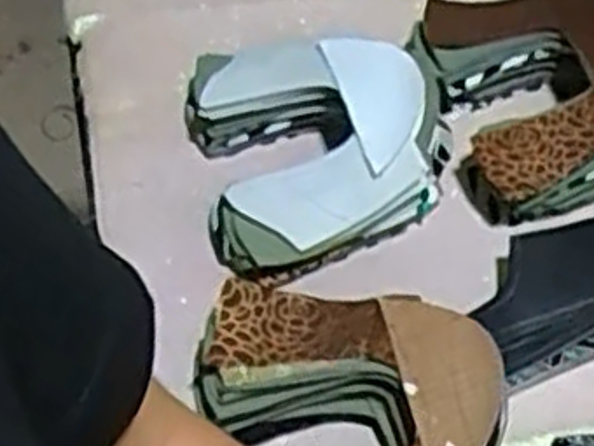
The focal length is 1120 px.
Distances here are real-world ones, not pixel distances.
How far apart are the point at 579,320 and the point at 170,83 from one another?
31.3 centimetres

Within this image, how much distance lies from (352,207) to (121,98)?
0.196 meters

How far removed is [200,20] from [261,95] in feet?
0.375

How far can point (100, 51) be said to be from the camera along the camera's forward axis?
78.2 centimetres

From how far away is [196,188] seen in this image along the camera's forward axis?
74.1cm

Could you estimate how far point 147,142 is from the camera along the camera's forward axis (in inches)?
29.60

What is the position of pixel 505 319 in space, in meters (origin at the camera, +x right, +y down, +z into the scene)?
(0.122, 0.056, 0.659)

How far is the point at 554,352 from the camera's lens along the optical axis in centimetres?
64.6

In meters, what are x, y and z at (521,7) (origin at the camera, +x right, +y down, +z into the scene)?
(0.155, -0.148, 0.763)

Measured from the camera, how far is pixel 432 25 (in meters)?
0.766

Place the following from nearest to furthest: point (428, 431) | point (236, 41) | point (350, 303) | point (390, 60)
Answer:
1. point (428, 431)
2. point (350, 303)
3. point (390, 60)
4. point (236, 41)

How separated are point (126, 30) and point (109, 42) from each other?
0.016 meters

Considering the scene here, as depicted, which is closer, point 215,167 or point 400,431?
point 400,431

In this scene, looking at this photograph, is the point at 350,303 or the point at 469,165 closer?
the point at 350,303

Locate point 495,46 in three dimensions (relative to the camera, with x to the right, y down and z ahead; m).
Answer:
(0.135, -0.120, 0.753)

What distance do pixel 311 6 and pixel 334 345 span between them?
296 millimetres

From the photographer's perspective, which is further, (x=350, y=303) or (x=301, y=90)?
(x=301, y=90)

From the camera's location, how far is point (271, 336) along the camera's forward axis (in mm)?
619

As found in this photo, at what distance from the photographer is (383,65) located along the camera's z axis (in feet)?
2.281

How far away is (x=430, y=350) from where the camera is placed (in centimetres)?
59.4

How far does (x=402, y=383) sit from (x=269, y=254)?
11.9cm

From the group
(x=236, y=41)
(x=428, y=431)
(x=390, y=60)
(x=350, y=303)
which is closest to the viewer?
(x=428, y=431)

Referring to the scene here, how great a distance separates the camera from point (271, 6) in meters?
0.793
